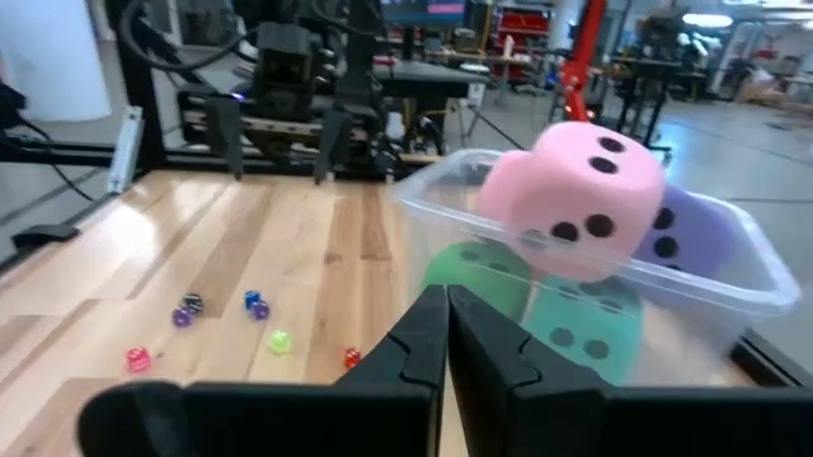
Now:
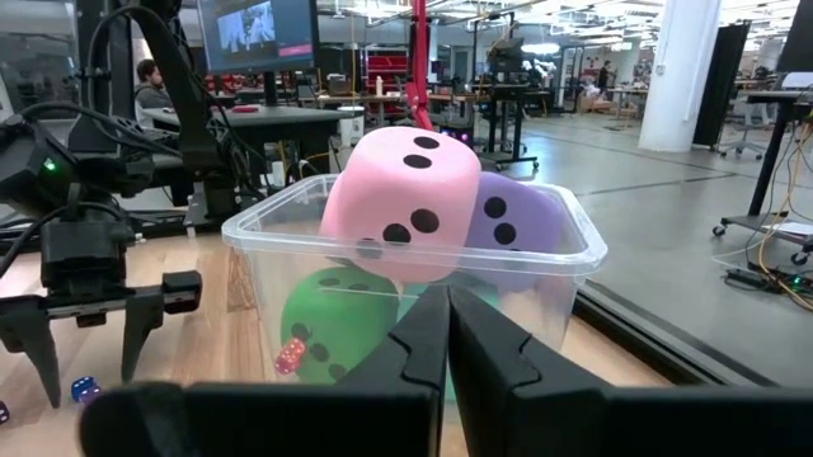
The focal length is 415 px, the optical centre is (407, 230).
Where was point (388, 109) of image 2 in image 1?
[512, 73]
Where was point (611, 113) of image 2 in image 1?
[780, 108]
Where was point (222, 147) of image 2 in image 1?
[375, 102]
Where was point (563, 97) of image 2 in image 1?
[721, 81]
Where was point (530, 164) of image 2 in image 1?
[661, 154]
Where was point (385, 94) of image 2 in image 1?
[513, 56]
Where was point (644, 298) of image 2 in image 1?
[770, 330]
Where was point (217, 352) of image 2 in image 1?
[353, 292]
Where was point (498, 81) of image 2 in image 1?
[644, 56]
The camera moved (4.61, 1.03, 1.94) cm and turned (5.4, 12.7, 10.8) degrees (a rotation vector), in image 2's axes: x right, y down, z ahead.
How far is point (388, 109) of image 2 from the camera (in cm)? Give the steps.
Match in image 1: (512, 73)
Lens distortion: small
With the camera's turn undone = (512, 73) rotated by (-5.4, -12.7, -10.8) degrees = (391, 112)
Parallax in x = 391 - 388 = 3 px, too small to triangulate
Depth ~ 528.9 cm
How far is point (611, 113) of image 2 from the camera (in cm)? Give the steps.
Match in image 1: (780, 108)
Lens distortion: small
With the camera's turn undone = (780, 108) rotated by (-5.4, -12.7, -10.8) degrees = (613, 115)
Parallax in x = 613 - 611 = 2 px, too small to triangulate
Depth ~ 592.2 cm
